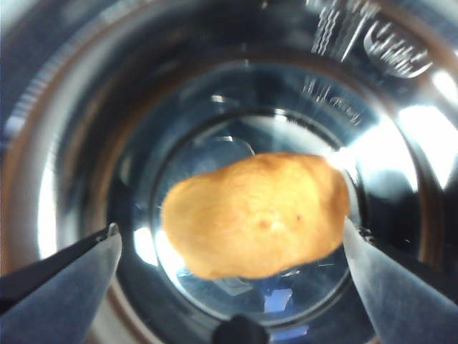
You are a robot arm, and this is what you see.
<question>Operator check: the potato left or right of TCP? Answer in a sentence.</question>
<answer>Pretty sure it's right.</answer>
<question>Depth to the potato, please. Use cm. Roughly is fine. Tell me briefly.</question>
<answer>Close to 14 cm.</answer>
